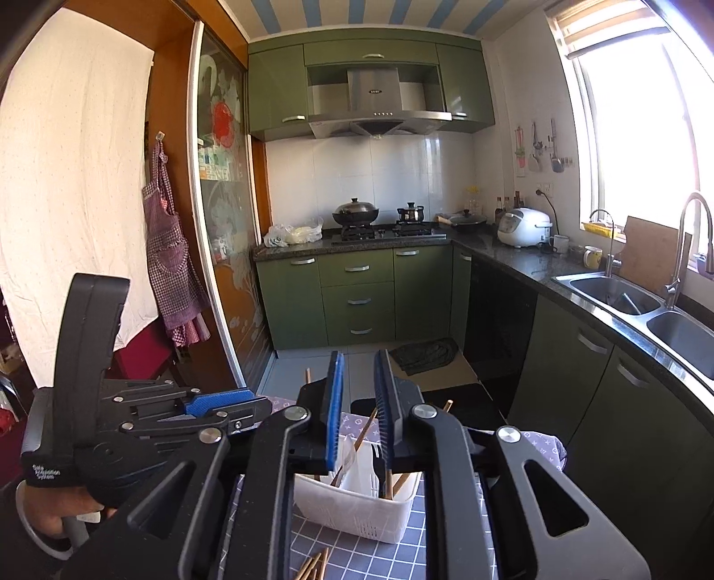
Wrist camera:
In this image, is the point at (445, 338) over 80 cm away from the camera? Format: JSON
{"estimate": true}
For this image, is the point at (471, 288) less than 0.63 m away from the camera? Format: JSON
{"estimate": false}
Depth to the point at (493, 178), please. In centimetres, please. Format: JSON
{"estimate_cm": 175.9}
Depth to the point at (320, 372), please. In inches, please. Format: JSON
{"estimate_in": 69.4}
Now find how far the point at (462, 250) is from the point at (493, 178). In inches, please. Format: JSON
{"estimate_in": 30.7}
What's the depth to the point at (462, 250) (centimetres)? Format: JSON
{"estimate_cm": 151.9}
